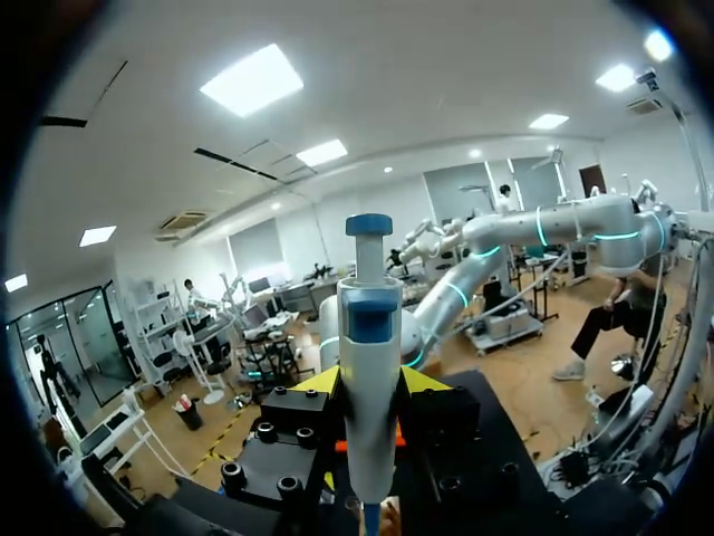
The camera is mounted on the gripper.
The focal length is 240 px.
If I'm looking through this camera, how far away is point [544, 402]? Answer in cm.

About 115 cm

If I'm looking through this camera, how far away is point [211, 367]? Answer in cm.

About 201 cm

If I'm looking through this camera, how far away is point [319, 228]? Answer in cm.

About 544 cm

